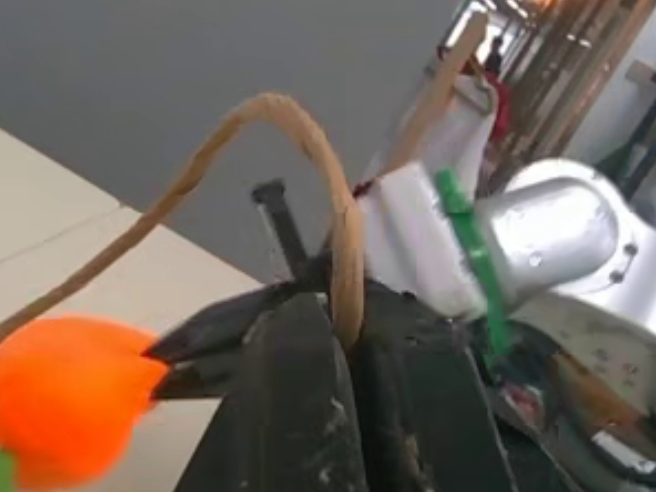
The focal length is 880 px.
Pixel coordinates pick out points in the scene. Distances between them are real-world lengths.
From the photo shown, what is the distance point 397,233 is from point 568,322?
9.4 cm

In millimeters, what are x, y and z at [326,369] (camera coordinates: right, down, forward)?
(0, 10, 73)

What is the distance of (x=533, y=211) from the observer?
335 mm

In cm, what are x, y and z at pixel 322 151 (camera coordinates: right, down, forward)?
(-0.1, -1.1, 10.6)

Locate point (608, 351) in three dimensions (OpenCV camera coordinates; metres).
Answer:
(0.117, 0.044, 0.374)

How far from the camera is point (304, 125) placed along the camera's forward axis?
111 millimetres

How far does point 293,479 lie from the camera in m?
0.062

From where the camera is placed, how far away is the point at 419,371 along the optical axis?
0.075m

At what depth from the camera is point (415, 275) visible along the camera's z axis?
0.318 metres

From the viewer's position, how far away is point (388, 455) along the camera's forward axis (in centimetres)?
6.7

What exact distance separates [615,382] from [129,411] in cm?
21.0

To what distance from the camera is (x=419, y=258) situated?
31.8cm

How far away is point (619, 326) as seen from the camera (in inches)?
14.15

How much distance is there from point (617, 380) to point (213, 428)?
1.126 ft

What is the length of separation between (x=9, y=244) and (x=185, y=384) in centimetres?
26.3

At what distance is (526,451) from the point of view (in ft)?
0.230
